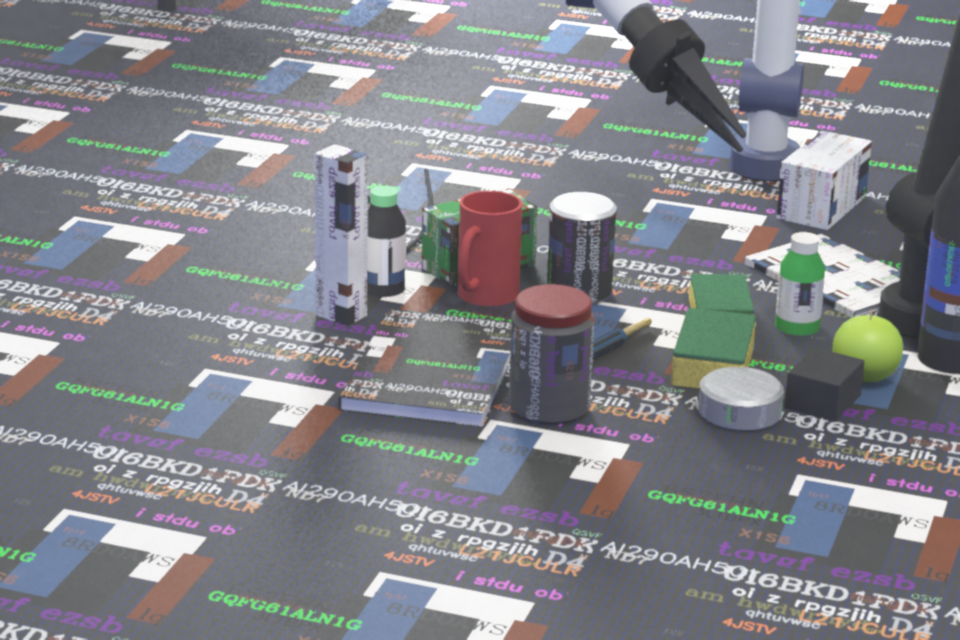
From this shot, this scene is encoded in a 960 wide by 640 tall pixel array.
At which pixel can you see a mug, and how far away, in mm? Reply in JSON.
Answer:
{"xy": [489, 247], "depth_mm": 2636}

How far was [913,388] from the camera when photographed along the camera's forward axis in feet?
8.222

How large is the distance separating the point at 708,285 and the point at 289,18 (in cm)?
113.7

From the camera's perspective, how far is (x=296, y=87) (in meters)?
3.296

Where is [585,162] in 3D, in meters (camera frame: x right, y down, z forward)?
(0.135, -0.202, 3.068)

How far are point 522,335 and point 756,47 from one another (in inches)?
30.13

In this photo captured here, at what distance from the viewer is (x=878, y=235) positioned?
9.432ft

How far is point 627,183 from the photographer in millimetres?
3006

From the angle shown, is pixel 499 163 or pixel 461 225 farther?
pixel 499 163

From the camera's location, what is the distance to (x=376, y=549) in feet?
7.161

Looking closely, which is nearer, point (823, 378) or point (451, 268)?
point (823, 378)

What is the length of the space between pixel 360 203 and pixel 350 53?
0.905 metres

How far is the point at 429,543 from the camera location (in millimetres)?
2195

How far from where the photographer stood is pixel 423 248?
2.741m

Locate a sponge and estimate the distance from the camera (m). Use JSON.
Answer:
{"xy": [711, 344], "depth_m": 2.498}

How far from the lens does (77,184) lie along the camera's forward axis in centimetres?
295.8

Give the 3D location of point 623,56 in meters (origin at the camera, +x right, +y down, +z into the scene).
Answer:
(0.207, -0.380, 3.449)

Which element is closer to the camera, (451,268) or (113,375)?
(113,375)

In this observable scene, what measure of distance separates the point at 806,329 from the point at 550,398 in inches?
14.50
